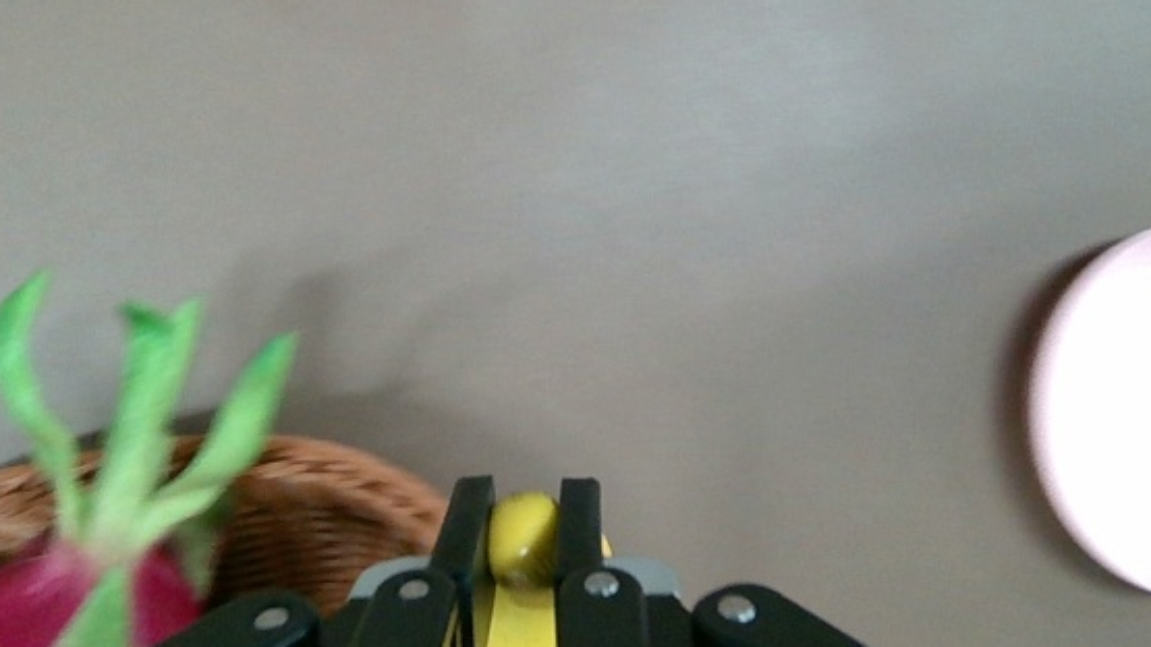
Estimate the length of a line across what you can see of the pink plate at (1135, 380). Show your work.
Real span ≈ 17.9 cm
Opposite edges: (1133, 237), (1133, 581)
Span in pixels = 581 - 237 = 344 px
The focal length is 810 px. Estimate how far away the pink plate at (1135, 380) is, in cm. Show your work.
Distance from the camera = focal length × real span / span in pixels = 810 × 17.9 / 344 = 42.1 cm
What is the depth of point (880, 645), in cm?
41.0
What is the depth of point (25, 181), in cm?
36.5
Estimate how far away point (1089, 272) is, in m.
0.43
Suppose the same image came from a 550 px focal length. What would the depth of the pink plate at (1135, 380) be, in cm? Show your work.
Distance from the camera = focal length × real span / span in pixels = 550 × 17.9 / 344 = 28.6 cm
